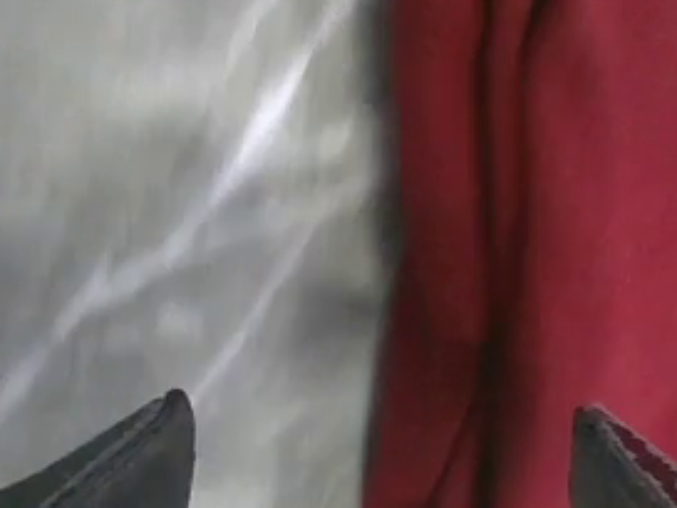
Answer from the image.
point (202, 410) depth (cm): 17.6
viewer distance to point (432, 377) (cm): 18.3
real distance point (368, 28) to point (202, 410) (cm): 7.3
point (442, 236) camera depth (cm): 17.0
camera-to-point (368, 28) distance (cm): 16.4
sensor-to-point (236, 397) distance (cm): 17.9
point (216, 320) ↔ point (442, 236) distance (cm): 4.2
